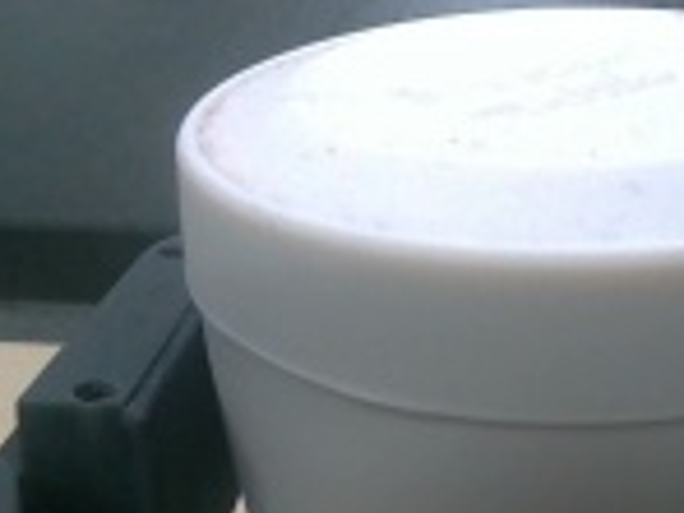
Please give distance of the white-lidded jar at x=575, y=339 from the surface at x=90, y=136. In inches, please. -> 7.4 inches
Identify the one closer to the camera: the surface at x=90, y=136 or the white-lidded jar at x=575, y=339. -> the white-lidded jar at x=575, y=339
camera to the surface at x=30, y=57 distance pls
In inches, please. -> 10.9 inches
